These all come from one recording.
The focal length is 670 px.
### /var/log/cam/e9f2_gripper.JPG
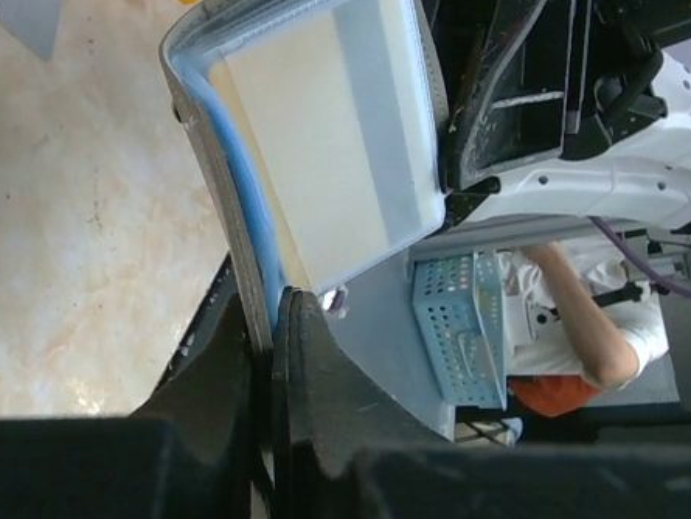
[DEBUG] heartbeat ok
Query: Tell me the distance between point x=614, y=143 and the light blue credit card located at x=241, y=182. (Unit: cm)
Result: Approximately 35.0 centimetres.
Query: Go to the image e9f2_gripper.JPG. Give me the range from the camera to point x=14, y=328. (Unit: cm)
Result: Estimated at 25.7 centimetres.
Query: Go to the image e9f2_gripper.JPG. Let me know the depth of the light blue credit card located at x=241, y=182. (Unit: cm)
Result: It's roughly 11.5 centimetres from the lens.
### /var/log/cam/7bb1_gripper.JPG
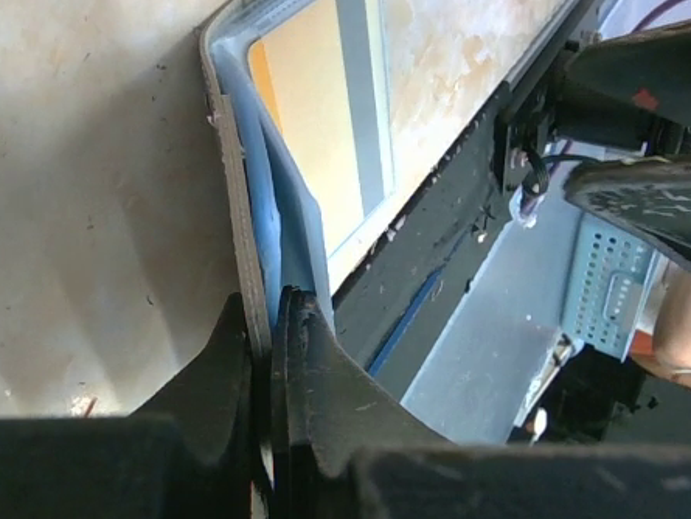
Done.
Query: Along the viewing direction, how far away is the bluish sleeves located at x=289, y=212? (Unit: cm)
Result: Around 12.8 centimetres.
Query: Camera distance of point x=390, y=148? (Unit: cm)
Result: Point x=390, y=148 sits about 26.3 centimetres away.
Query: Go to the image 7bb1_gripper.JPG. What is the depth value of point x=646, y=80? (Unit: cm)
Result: 21.7 centimetres, roughly.
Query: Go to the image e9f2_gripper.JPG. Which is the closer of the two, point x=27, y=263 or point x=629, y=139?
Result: Point x=27, y=263 sits closer.
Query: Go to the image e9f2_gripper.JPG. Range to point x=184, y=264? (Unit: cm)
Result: 38.6 centimetres or so.
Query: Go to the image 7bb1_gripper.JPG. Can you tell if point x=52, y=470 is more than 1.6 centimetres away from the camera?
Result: Yep.
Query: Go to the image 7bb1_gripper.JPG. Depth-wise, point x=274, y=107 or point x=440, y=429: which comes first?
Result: The closer one is point x=274, y=107.
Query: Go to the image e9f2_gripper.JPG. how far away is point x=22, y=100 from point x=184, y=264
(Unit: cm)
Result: It's about 14.0 centimetres.
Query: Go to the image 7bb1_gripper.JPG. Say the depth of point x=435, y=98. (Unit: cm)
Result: Point x=435, y=98 sits about 30.8 centimetres away.
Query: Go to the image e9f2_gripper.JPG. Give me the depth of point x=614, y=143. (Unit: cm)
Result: It's 41.2 centimetres away.
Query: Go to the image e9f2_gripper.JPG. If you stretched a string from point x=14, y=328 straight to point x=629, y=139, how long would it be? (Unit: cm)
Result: Best guess: 37.2 centimetres.
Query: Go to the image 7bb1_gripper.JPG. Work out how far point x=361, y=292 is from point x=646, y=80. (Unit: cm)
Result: Straight line: 13.8 centimetres.
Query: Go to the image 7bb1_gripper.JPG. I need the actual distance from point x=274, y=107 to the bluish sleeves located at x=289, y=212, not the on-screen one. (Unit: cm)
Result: I'd say 6.2 centimetres.
